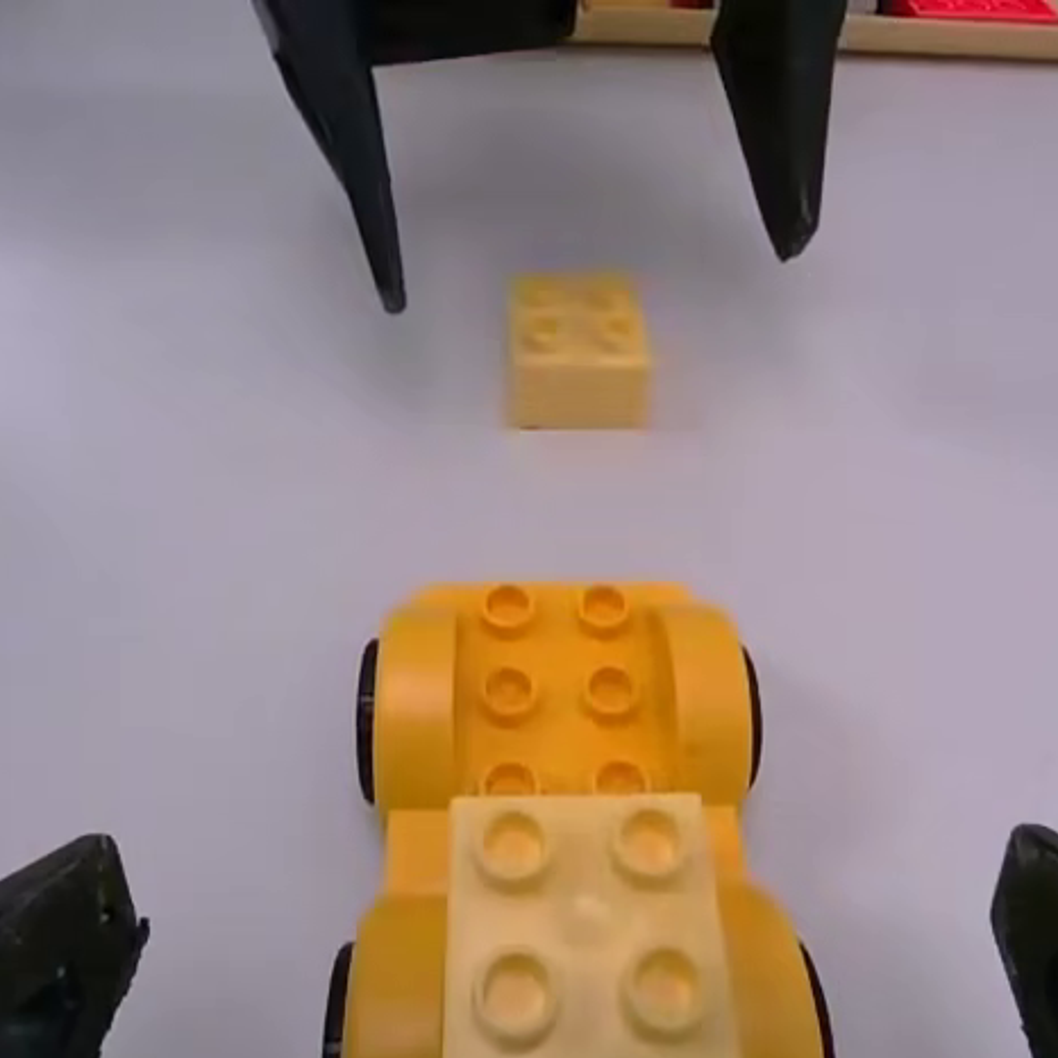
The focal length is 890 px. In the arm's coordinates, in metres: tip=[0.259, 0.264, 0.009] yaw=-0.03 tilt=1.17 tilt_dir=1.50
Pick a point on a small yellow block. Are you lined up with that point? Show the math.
Small yellow block: at (580, 364)
Going straight down, the gripper lands at: (558, 915)
Offset right in the image ≈ 0.007 m
Offset up in the image ≈ 0.126 m
Image right, in the arm's axes = (cos(yaw), sin(yaw)) = (cos(-0.03), sin(-0.03)) = (1.000, -0.030)
Image up, in the arm's axes = (-sin(yaw), cos(yaw)) = (0.030, 1.000)
Move = offset right × image right + offset up × image up = 0.007 × (1.000, -0.030) + 0.126 × (0.030, 1.000) = (0.011, 0.126) m
Target = tip + move = (0.259, 0.264) + (0.011, 0.126) = (0.270, 0.390) m
Distance to move = √(0.011² + 0.126²) = 0.126 m
Lined up (within 0.02 m)? 0.126 ≥ 0.02, so no
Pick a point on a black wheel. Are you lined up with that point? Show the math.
Black wheel: at (341, 966)
Going straight down, the gripper lands at: (558, 915)
Offset right in the image ≈ -0.026 m
Offset up in the image ≈ -0.003 m
Image right, in the arm's axes = (cos(yaw), sin(yaw)) = (cos(-0.03), sin(-0.03)) = (1.000, -0.030)
Image up, in the arm's axes = (-sin(yaw), cos(yaw)) = (0.030, 1.000)
Move = offset right × image right + offset up × image up = -0.026 × (1.000, -0.030) + (-0.003) × (0.030, 1.000) = (-0.026, -0.002) m
Target = tip + move = (0.259, 0.264) + (-0.026, -0.002) = (0.233, 0.262) m
Distance to move = √((-0.026)² + (-0.002)²) = 0.026 m
Lined up (within 0.02 m)? 0.026 ≥ 0.02, so no
